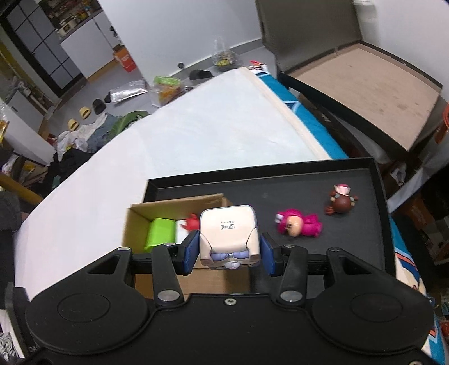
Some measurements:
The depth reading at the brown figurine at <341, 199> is 28.2 cm.
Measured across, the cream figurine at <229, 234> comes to 3.8 cm.
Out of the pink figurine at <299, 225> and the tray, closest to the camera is the pink figurine.
